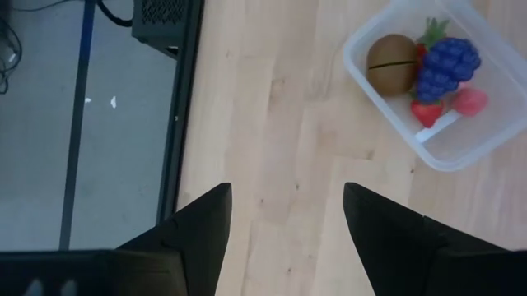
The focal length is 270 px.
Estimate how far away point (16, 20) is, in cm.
150.6
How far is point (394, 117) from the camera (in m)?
0.270
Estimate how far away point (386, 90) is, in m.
0.289
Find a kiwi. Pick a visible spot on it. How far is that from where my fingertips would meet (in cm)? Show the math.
Where the fingertips would meet: pixel (290, 197), depth ≈ 11.0 cm
Kiwi: pixel (392, 53), depth ≈ 27.4 cm
Ahead = object depth − fingertip depth = 27.4 − 11.0 = 16.4 cm
Right of the fingertips ≈ 12.1 cm
Down from the fingertips ≈ -11.9 cm
Distance = √(ahead² + right² + down²) = √(16.4² + 12.1² + (-11.9)²) = 23.6 cm
